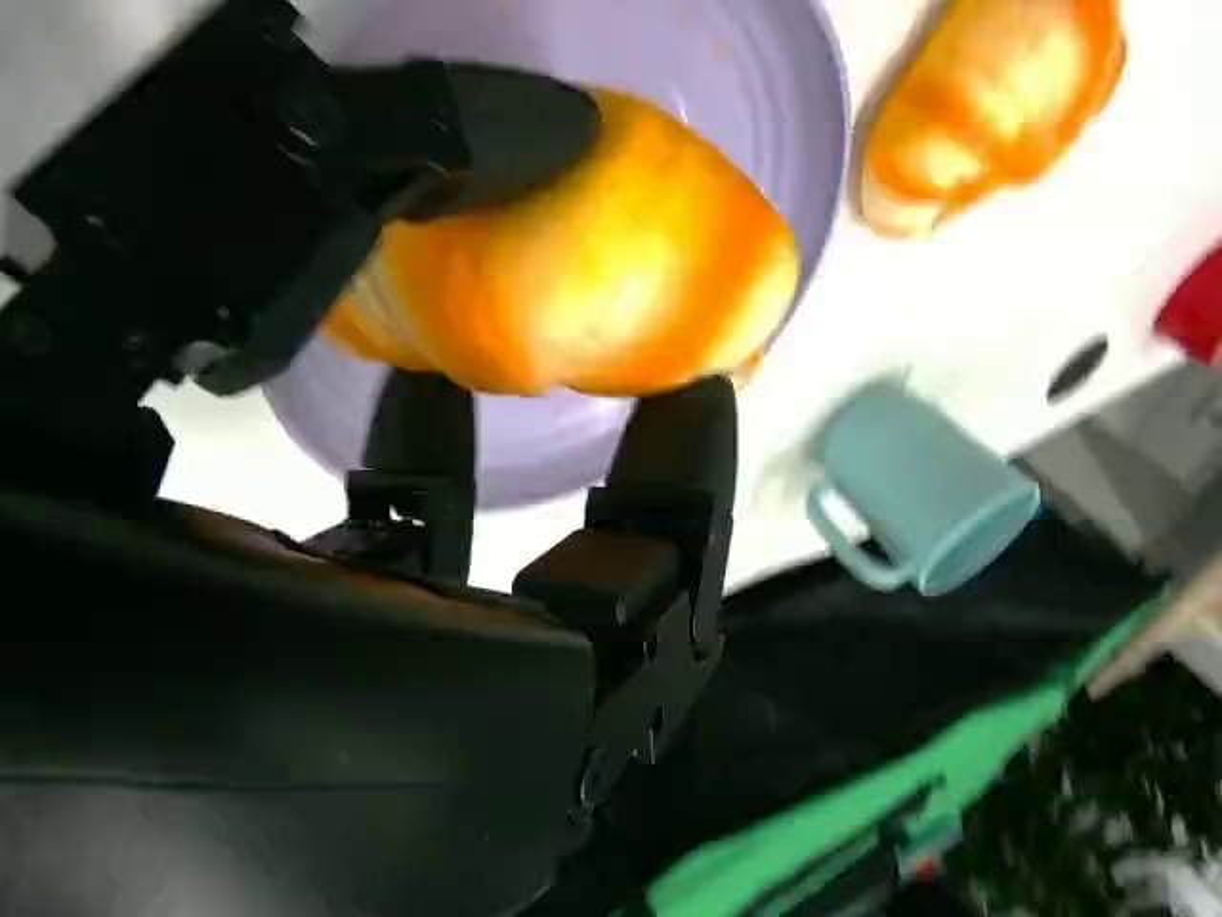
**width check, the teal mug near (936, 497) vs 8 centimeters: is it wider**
yes

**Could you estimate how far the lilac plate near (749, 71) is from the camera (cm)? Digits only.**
22.7

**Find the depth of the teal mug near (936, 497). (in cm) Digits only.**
36.0

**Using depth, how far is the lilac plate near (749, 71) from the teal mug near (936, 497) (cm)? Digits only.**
22.2

